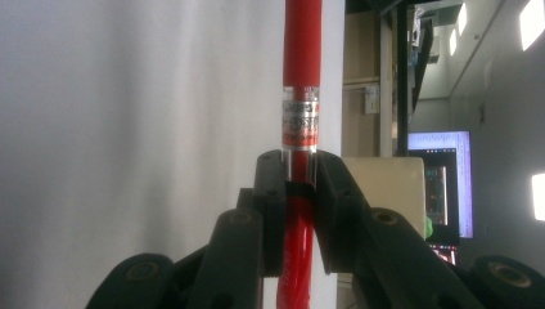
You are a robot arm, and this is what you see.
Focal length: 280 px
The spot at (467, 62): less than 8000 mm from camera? Yes.
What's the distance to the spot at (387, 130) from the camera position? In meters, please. 1.556 m.
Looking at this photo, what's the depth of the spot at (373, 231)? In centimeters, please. 6.4 cm.
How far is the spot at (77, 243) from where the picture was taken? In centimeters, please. 8.0 cm.
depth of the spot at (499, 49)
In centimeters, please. 351.1 cm.
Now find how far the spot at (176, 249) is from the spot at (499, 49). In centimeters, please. 468.0 cm.
